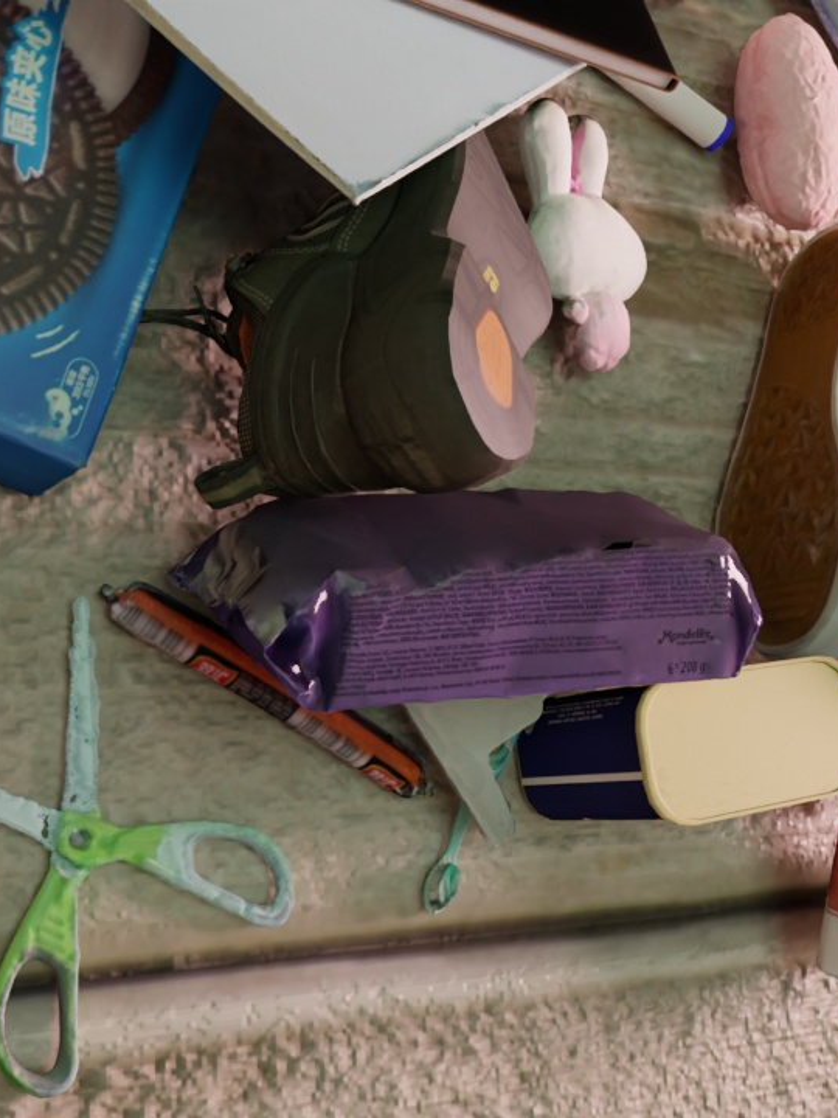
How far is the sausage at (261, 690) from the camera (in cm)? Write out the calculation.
Edge pixels: (103, 587), (431, 787)
Physical size across the line of sight ≈ 14.7 cm
Apparent size = √((431 − 103)² + (787 − 587)²) = 384 px
Focal length ≈ 1420 px
Depth = focal length × physical size / apparent size = 1420 × 14.7 / 384 = 54.4 cm
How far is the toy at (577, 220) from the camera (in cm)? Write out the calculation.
Edge pixels: (547, 99), (613, 369)
Physical size across the line of sight ≈ 12.5 cm
Apparent size = √((613 − 547)² + (369 − 99)²) = 278 px
Depth = focal length × physical size / apparent size = 1420 × 12.5 / 278 = 63.8 cm
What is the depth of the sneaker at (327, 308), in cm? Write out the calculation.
Edge pixels: (194, 482), (552, 313)
Physical size across the line of sight ≈ 15.3 cm
Apparent size = √((552 − 194)² + (482 − 313)²) = 396 px
Depth = focal length × physical size / apparent size = 1420 × 15.3 / 396 = 54.9 cm
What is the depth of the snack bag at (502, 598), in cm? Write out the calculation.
Edge pixels: (176, 587), (731, 546)
Physical size across the line of sight ≈ 20.5 cm
Apparent size = √((731 − 176)² + (587 − 546)²) = 557 px
Depth = focal length × physical size / apparent size = 1420 × 20.5 / 557 = 52.3 cm
